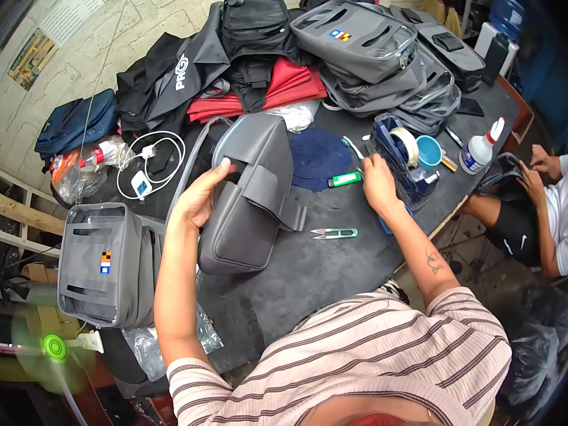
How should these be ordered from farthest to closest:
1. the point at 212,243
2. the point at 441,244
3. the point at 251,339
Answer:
1. the point at 441,244
2. the point at 251,339
3. the point at 212,243

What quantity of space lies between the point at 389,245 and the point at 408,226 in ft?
0.332

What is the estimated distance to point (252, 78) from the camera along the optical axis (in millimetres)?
483

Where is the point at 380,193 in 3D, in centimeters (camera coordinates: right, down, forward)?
(18.1, -3.7, 38.4)

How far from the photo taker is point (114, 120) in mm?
581

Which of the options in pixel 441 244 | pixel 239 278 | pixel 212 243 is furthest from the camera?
pixel 441 244

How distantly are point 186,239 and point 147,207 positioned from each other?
0.405 metres

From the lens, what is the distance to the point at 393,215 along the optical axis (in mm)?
369

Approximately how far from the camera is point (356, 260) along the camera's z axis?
0.454 meters

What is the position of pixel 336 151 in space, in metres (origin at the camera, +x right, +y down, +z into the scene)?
(0.134, -0.154, 0.529)

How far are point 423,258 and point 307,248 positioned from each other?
0.250m

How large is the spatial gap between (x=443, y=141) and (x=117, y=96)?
1.157m

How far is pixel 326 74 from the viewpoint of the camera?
54.8 centimetres

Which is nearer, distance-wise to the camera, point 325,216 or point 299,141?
point 325,216

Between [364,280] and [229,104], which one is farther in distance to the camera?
[229,104]

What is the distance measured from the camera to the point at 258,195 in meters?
0.316

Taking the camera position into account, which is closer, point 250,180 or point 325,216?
point 250,180

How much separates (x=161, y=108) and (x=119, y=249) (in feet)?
1.472

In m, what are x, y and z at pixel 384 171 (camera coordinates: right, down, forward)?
(0.202, -0.083, 0.401)

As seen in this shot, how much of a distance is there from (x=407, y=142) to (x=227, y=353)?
24.37 inches

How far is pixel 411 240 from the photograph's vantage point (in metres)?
0.349

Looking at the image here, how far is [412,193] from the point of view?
1.349 feet

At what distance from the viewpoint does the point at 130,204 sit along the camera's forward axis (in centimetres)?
61.6
